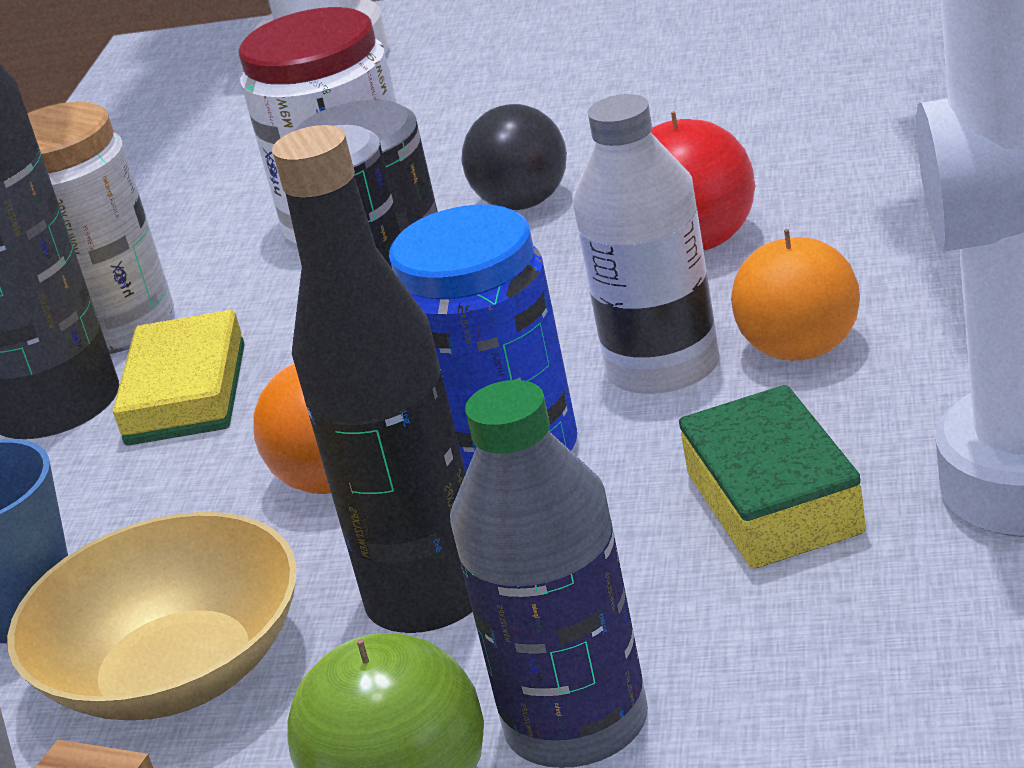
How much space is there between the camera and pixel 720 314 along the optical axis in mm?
1088

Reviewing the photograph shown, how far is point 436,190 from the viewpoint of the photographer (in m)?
1.282

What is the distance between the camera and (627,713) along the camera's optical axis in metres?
0.811

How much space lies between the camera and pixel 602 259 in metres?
1.000

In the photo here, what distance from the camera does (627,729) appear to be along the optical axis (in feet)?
2.671

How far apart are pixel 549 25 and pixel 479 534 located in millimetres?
786

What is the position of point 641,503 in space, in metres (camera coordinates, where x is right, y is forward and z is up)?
(0.061, 0.956, -0.057)

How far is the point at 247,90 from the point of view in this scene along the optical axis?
1.195m

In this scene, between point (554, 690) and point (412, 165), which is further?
point (412, 165)

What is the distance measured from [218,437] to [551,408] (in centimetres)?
20.6

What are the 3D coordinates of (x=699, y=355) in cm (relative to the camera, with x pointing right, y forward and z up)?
(9.6, 103.0, 1.5)

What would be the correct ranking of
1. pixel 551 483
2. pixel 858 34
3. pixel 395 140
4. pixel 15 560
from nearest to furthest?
pixel 551 483, pixel 15 560, pixel 395 140, pixel 858 34

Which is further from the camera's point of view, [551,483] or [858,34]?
[858,34]

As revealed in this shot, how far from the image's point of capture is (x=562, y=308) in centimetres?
112.5

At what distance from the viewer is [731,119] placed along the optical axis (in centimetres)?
128.9

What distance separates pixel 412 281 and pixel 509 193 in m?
0.286

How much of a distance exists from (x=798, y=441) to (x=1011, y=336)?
117 millimetres
